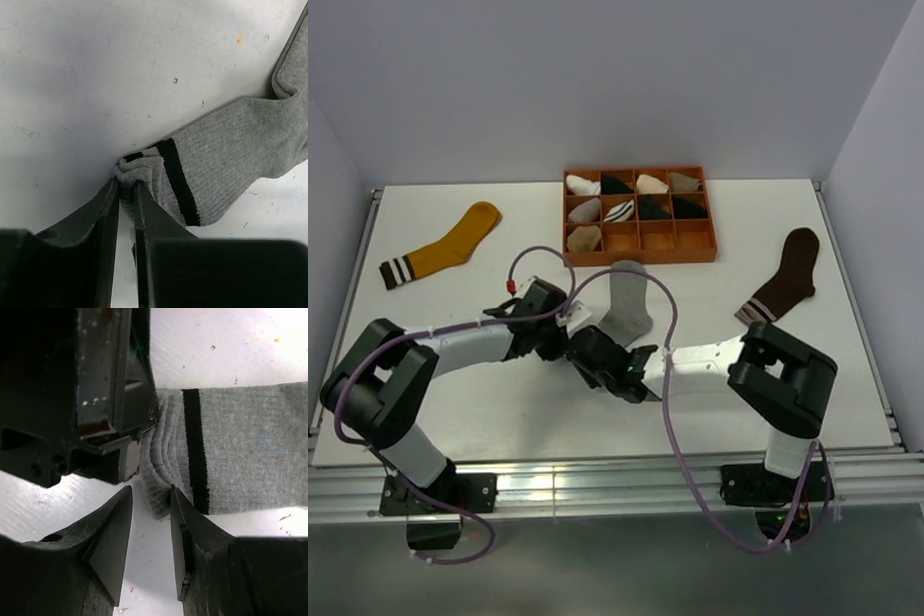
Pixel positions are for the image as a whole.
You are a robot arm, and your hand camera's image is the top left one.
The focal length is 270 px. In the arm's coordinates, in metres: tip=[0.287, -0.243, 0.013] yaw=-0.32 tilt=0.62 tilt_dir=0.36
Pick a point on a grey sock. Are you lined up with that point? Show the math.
Grey sock: pixel (242, 151)
Going straight down, the gripper lands at: (125, 183)
Gap right in the picture: about 0.085 m
Gap up in the picture: about 0.001 m
Picture right, in the arm's axes = (cos(yaw), sin(yaw)) = (cos(-0.32), sin(-0.32)) = (0.949, -0.315)
Picture up, in the arm's axes = (-sin(yaw), cos(yaw)) = (0.315, 0.949)
Move = gap right * picture right + gap up * picture up = 0.085 * (0.949, -0.315) + 0.001 * (0.315, 0.949) = (0.081, -0.026) m
Target = tip + move = (0.287, -0.243) + (0.081, -0.026) = (0.368, -0.269) m
Length of the move = sqrt(0.081^2 + (-0.026)^2) = 0.085 m
Lined up (within 0.02 m)? 0.085 >= 0.02, so no
